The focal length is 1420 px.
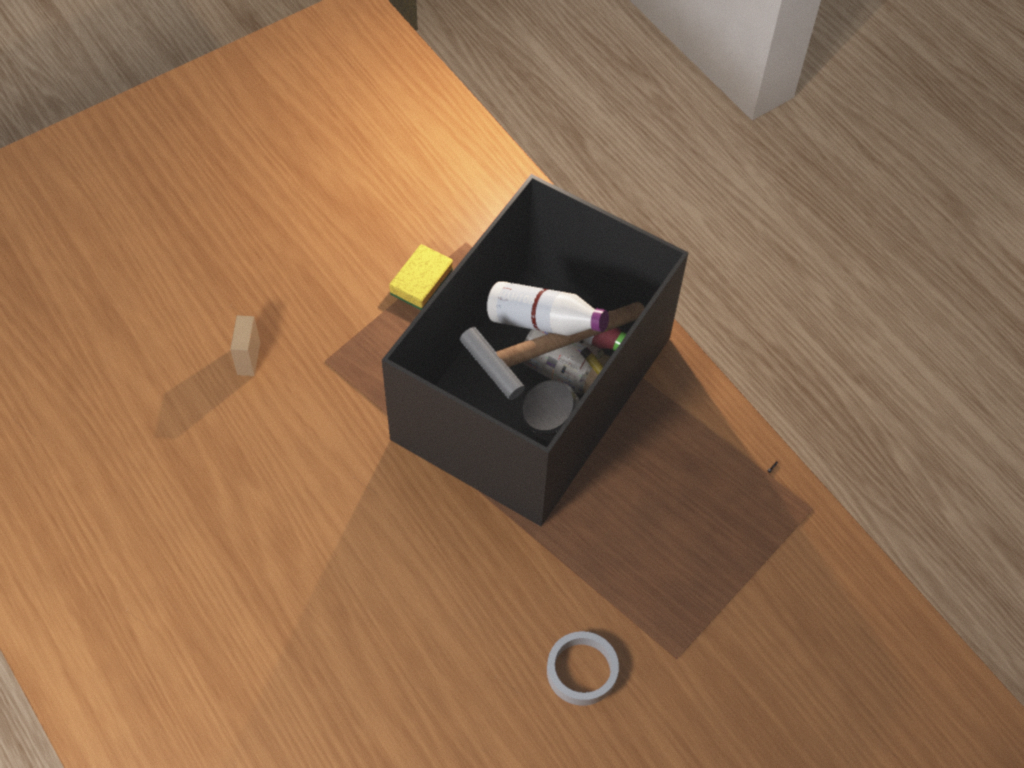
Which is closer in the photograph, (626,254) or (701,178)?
(626,254)

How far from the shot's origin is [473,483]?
202.1 cm

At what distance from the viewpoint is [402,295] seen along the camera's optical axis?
2.19 metres

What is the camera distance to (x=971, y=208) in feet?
10.77

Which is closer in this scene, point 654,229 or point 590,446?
point 590,446

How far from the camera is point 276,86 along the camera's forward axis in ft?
7.96

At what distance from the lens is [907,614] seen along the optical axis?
195.0 cm

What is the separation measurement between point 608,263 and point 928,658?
719 millimetres

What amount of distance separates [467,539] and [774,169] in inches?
65.51

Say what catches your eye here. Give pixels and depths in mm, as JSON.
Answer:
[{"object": "can", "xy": [548, 408], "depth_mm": 2047}, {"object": "battery", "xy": [591, 360], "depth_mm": 2045}]

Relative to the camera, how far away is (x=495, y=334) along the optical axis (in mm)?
2167

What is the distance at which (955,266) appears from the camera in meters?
3.19

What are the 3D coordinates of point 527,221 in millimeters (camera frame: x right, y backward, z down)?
(23, -2127, -244)

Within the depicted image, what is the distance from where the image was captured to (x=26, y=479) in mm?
2027

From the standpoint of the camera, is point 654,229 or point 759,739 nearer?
point 759,739

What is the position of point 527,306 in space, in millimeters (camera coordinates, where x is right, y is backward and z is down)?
(21, -1954, -107)

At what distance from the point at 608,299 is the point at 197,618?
774mm

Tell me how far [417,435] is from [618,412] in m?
0.31
